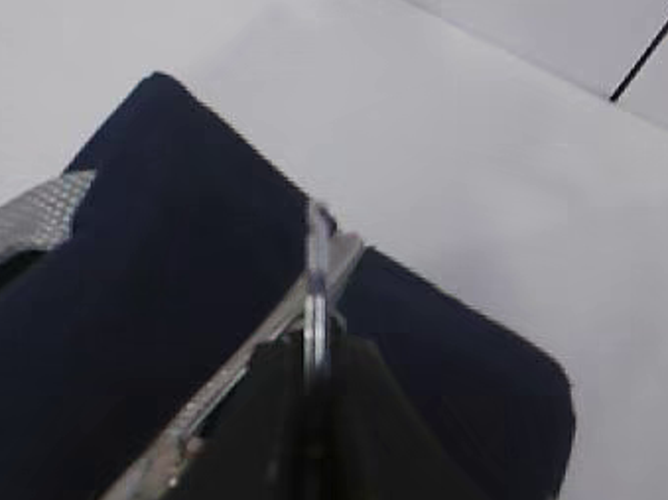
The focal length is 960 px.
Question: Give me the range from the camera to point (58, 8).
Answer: 46 centimetres.

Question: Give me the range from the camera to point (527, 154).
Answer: 47 centimetres.

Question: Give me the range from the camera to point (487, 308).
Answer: 43 centimetres.

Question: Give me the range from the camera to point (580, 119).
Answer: 49 centimetres.

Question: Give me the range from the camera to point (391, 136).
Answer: 46 centimetres.

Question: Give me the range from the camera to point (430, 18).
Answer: 50 centimetres.

